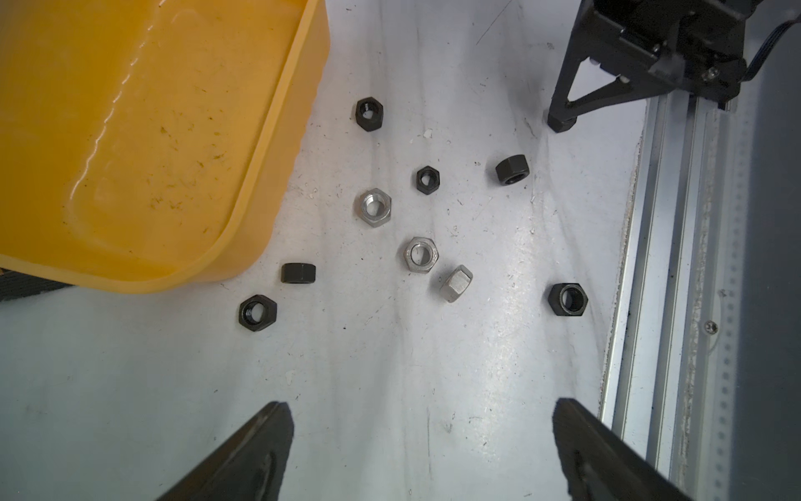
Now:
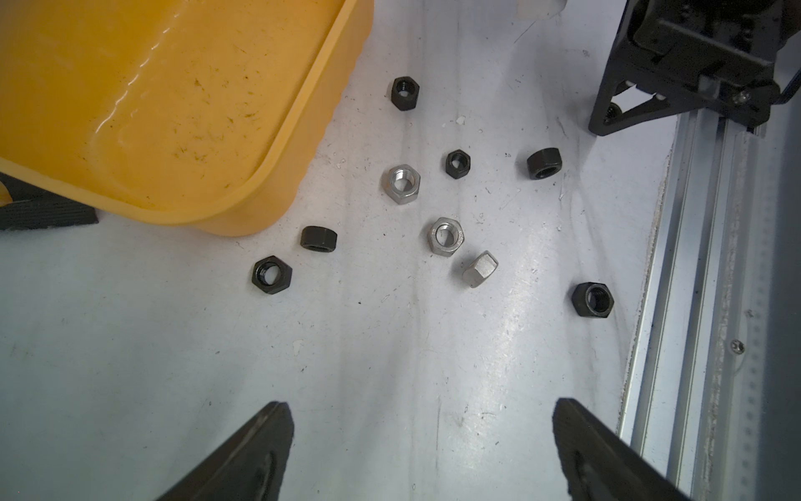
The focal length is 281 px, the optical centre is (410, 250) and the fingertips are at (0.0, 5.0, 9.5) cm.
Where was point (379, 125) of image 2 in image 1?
[347, 150]
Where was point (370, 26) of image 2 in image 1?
[328, 48]
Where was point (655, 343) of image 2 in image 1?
[632, 331]
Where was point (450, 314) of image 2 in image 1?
[432, 328]
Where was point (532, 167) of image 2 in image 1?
[501, 175]
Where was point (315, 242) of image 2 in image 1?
[294, 279]
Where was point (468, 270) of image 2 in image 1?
[444, 287]
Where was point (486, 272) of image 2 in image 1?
[460, 288]
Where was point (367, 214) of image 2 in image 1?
[343, 241]
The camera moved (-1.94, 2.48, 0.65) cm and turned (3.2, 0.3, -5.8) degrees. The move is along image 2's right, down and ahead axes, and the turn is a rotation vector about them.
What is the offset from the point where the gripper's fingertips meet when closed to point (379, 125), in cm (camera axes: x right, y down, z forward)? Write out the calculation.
In image 1: (347, 150)
Lens distortion: small
With the camera's turn undone = (347, 150) rotated by (-3.2, -0.3, 5.8) degrees = (356, 161)
Shift in y = 161 - 125 = 36 px
Pixels from centre = 161 - 250 = -89 px
Depth = (focal length * move down - pixels from centre * move ahead) / shift = (281 * 2.48 - (-89) * 0.65) / 36 = (696.88 - (-57.85)) / 36 = 754.73 / 36 = 21.0 cm
Right of the camera ≈ -2.4 cm
Down from the camera ≈ -8.7 cm
Offset = (right, down, depth) - fingertips = (-2.4, -8.7, 21.0) - (0.0, 5.0, 9.5) = (-2.4, -13.7, 11.5) cm
Between the fingers? no
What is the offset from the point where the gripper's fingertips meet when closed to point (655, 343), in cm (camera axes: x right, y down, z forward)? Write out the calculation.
In image 1: (632, 331)
Lens distortion: small
With the camera's turn undone = (632, 331) rotated by (-3.2, -0.3, 5.8) degrees = (624, 370)
Shift in x = 624 - 655 = -31 px
Pixels from centre = 624 - 410 = 214 px
Depth = (focal length * move right - pixels from centre * move ahead) / shift = (281 * (-1.94) - 214 * 0.65) / (-31) = (-545.14 - 139.1) / (-31) = -684.24 / (-31) = 22.1 cm
Right of the camera ≈ 19.2 cm
Down from the camera ≈ 6.8 cm
Offset = (right, down, depth) - fingertips = (19.2, 6.8, 22.1) - (0.0, 5.0, 9.5) = (19.2, 1.8, 12.6) cm
Between the fingers? no
